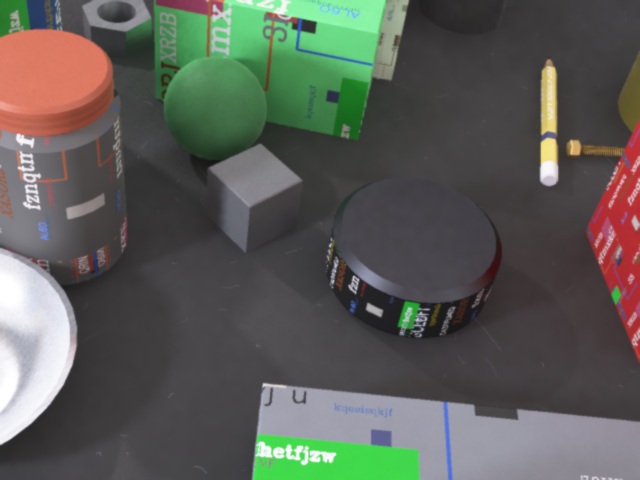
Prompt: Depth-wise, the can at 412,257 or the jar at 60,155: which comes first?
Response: the jar

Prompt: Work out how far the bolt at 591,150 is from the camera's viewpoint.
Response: 54.9 cm

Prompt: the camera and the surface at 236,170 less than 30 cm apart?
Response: no

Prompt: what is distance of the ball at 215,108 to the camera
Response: 47.0 cm

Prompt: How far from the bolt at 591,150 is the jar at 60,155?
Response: 32.7 cm

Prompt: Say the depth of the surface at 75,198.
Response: 39.2 cm

